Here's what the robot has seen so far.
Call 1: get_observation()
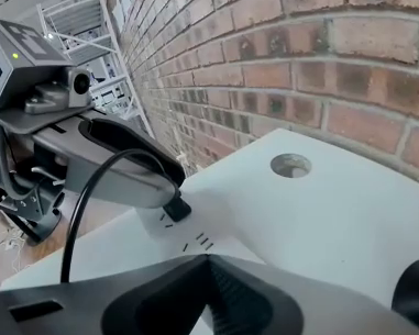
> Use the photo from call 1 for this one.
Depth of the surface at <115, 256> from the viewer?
About 6.1 inches.
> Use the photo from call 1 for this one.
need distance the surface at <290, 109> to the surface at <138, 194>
About 11.4 inches.
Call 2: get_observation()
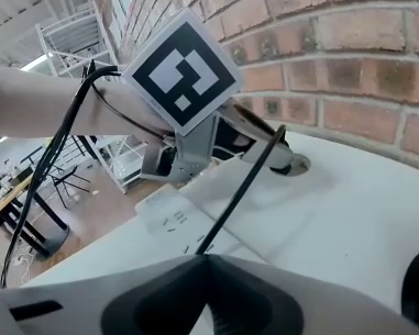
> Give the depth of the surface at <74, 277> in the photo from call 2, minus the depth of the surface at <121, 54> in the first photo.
-44.8 inches.
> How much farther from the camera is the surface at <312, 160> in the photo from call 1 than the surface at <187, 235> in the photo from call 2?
2.9 inches.
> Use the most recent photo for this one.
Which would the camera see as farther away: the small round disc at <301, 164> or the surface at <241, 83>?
The small round disc at <301, 164>.
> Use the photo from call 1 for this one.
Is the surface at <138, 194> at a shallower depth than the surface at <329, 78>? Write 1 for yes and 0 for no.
1
